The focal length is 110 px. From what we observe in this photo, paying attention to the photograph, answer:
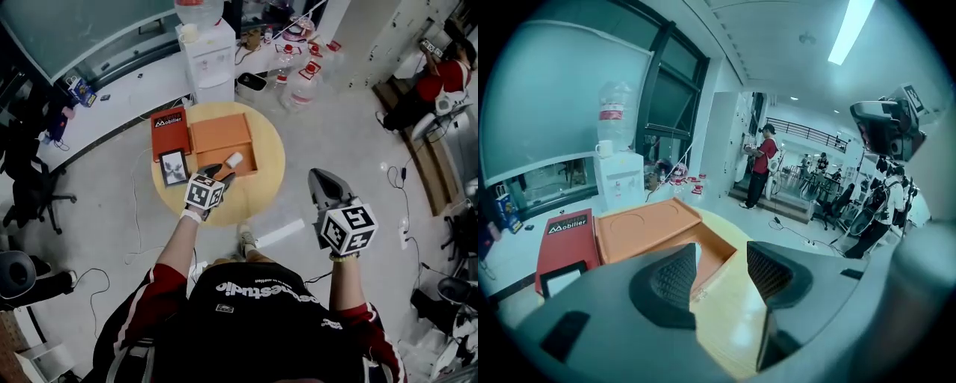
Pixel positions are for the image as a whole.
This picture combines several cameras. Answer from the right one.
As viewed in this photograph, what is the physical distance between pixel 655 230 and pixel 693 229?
0.106 metres

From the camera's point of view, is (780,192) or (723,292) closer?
(723,292)

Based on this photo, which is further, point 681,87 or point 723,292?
point 681,87

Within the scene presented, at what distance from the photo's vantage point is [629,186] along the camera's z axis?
0.679 metres

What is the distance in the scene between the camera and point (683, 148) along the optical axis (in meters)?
1.896

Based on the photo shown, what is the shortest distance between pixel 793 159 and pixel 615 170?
908.0 centimetres

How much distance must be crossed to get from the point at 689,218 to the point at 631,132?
76.0 cm

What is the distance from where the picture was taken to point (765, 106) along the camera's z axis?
5842 millimetres

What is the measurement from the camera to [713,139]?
166.7 centimetres

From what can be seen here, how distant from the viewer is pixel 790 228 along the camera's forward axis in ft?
5.544

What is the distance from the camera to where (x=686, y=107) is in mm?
1624

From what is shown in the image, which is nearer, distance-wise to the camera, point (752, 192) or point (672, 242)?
point (672, 242)

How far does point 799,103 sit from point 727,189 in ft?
27.209

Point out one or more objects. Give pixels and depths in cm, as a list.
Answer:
- box [715,250]: 28.1 cm
- person [761,161]: 176.9 cm

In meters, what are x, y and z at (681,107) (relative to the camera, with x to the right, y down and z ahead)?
(-0.615, -1.365, 1.574)

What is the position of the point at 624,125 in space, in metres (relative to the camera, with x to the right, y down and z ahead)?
(-0.589, -0.402, 0.522)

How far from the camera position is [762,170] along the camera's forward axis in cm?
181.3

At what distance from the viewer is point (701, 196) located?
4.142 feet
